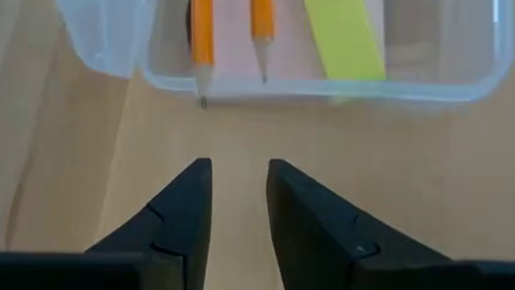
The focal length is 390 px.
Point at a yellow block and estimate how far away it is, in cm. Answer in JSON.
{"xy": [343, 24], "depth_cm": 15.3}
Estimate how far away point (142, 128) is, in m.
0.182
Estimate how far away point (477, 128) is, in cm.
14.4
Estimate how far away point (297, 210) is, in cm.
7.6
